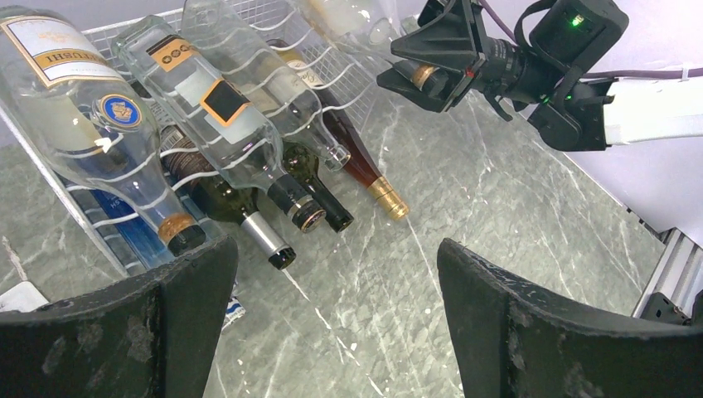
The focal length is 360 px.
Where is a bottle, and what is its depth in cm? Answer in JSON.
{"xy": [79, 112], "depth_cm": 27.2}
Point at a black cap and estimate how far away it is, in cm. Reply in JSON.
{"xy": [191, 236], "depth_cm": 27.6}
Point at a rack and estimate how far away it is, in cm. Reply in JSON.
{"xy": [269, 16], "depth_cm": 51.6}
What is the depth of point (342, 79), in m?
0.501
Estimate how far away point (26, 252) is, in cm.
37.9
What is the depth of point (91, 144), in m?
0.276
